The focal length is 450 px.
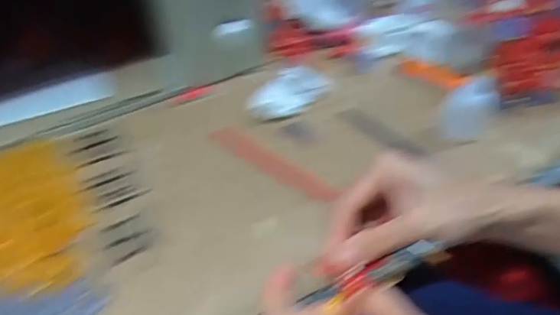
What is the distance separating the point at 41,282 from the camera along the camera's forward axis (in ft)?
1.279

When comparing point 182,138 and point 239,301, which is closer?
point 239,301

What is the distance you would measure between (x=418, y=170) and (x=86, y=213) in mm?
311

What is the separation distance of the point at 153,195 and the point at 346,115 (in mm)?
231

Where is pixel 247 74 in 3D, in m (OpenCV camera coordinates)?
(-0.039, -0.100, 0.548)

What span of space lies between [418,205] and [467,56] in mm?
339

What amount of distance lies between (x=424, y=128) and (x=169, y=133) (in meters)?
0.282

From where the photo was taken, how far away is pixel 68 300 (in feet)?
1.265

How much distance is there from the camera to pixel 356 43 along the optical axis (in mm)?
577

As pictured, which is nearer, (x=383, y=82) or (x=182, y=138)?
(x=182, y=138)

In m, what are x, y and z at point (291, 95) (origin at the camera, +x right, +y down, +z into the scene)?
(0.014, -0.070, 0.516)

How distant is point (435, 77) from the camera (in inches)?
21.65

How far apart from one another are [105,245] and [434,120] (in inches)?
14.56

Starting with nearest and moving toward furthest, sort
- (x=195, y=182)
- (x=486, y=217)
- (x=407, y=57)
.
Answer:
(x=486, y=217)
(x=195, y=182)
(x=407, y=57)

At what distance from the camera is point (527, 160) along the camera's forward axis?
0.490m

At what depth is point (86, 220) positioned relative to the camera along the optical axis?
432mm

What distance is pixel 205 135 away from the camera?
0.489 metres

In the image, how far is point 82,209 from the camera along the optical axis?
0.440 meters

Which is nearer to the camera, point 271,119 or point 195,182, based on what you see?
point 195,182

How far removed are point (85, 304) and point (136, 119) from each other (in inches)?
8.16

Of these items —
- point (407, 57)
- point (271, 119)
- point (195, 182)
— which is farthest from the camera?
point (407, 57)

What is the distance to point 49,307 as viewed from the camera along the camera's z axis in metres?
0.379

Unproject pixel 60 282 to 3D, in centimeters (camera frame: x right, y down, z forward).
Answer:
(-19.0, 10.8, 39.2)
